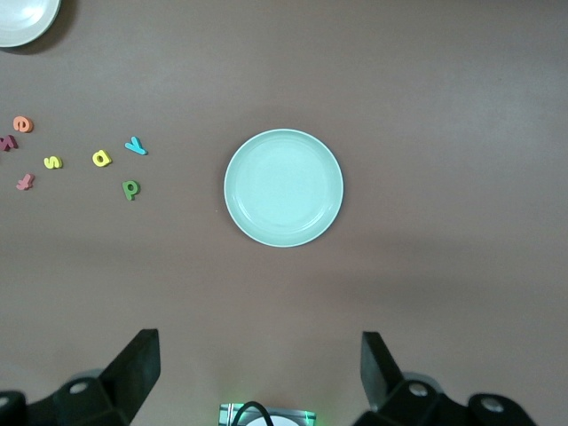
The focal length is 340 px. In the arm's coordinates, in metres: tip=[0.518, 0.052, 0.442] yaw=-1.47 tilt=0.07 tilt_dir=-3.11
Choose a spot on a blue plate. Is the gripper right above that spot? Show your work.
Blue plate: at (282, 177)
Going straight down, the gripper lands at: (278, 200)
Gap right in the picture ≈ 0.007 m
Gap up in the picture ≈ 0.039 m
Picture right, in the arm's axes = (cos(yaw), sin(yaw)) = (cos(-1.47), sin(-1.47)) = (0.101, -0.995)
Picture up, in the arm's axes = (-sin(yaw), cos(yaw)) = (0.995, 0.101)
Move = gap right * picture right + gap up * picture up = 0.007 * (0.101, -0.995) + 0.039 * (0.995, 0.101) = (0.040, -0.003) m
New position = tip + move = (0.518, 0.052) + (0.040, -0.003) = (0.558, 0.049) m
Length of the move = sqrt(0.040^2 + (-0.003)^2) = 0.040 m
Lined up (within 0.02 m)? 0.040 >= 0.02, so no
